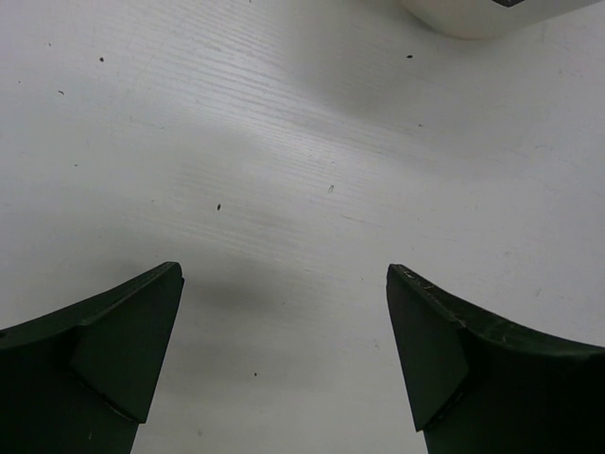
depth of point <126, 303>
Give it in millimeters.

About 104 mm.

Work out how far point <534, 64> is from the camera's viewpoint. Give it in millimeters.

About 260 mm.

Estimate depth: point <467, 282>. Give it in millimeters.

About 283 mm.

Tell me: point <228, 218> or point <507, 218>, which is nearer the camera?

Point <228, 218>.

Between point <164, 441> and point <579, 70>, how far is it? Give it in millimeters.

About 399 mm.

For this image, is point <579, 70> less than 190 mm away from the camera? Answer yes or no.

No.

